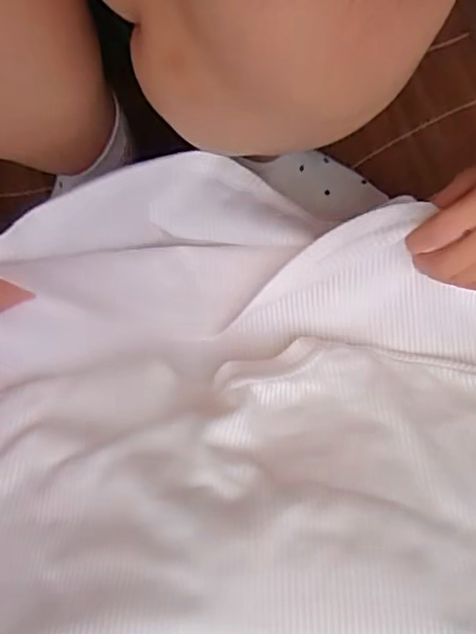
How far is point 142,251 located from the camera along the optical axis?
1.447 feet

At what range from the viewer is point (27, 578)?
12.93 inches

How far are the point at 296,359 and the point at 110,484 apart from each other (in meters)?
0.178

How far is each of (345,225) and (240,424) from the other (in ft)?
0.519

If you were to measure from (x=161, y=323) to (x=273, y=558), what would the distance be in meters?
0.227

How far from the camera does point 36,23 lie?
10.11 inches

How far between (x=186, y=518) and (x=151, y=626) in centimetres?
7.4

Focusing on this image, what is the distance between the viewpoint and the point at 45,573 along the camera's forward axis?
1.082 feet

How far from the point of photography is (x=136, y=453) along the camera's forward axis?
0.388 m

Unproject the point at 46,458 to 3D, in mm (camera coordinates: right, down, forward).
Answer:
(-151, 116, 397)

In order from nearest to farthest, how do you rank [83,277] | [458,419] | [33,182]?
[458,419] < [83,277] < [33,182]

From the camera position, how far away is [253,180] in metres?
0.432

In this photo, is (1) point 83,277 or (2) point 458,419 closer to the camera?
(2) point 458,419

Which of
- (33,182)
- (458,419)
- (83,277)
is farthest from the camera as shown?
(33,182)

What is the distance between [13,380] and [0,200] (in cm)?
20.4

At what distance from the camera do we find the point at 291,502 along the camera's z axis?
0.333 meters

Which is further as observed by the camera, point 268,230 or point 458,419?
point 268,230

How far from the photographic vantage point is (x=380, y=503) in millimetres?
336

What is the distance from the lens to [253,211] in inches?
16.89

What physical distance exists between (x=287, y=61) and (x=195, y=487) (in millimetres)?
256

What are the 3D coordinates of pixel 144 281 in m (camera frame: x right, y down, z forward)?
(-0.075, -0.020, 0.447)

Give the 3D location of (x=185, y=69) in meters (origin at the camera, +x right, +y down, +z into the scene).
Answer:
(-0.019, -0.088, 0.235)
